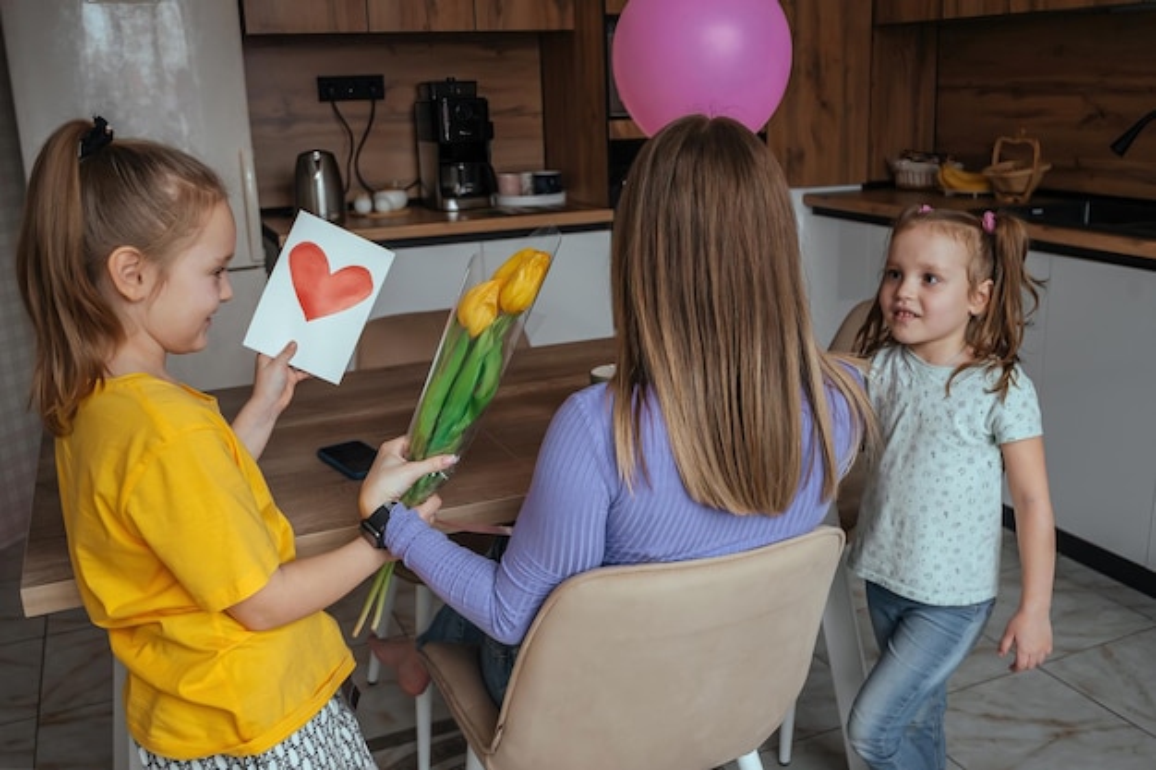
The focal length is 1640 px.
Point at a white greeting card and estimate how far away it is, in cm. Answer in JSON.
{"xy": [320, 296], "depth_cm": 223.2}
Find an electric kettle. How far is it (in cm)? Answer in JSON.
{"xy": [320, 185], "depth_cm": 427.9}
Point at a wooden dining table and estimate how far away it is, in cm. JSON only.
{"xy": [370, 423], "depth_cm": 259.0}
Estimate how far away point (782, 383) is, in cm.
197.1
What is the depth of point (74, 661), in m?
3.394
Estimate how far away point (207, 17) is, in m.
3.967
